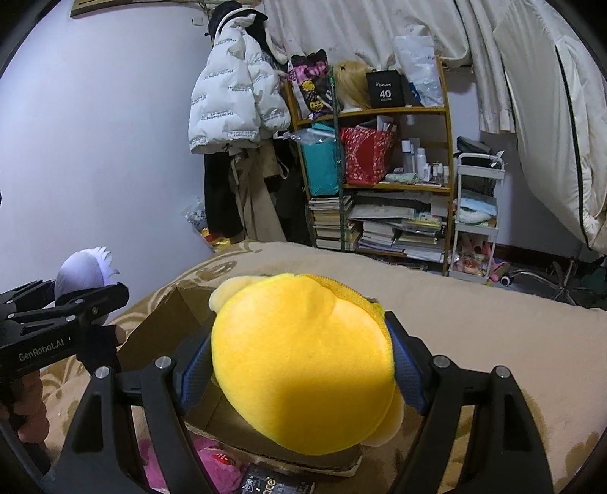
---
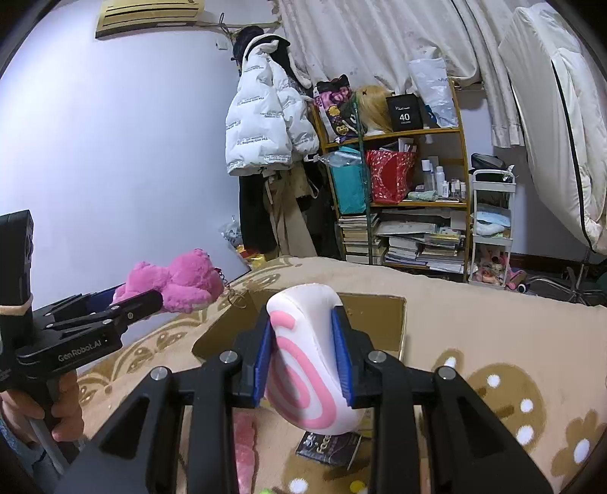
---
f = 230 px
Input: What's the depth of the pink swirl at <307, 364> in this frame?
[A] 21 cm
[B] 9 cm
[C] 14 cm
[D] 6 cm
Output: B
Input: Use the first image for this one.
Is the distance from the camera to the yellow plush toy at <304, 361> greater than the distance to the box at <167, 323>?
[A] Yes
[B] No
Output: B
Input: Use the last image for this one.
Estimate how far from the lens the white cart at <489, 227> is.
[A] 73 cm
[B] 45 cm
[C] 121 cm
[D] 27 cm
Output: A
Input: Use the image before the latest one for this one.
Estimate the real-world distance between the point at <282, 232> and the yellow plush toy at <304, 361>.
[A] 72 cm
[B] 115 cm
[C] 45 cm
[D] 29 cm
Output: B
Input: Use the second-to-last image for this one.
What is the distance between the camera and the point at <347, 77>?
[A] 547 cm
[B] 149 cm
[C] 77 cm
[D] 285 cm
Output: C
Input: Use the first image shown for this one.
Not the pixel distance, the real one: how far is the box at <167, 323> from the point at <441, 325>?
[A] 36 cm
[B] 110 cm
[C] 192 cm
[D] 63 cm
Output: A
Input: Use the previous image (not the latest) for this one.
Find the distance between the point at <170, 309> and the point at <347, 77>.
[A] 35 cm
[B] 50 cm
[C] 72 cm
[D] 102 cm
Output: D
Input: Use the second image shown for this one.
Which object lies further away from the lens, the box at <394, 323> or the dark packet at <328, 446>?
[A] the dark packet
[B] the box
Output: B
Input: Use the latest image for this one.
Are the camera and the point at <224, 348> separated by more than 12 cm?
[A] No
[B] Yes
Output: B
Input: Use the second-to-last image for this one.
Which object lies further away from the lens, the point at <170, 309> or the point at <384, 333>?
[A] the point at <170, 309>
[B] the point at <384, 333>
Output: A
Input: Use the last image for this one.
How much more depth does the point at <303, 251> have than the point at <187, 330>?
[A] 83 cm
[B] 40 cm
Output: A
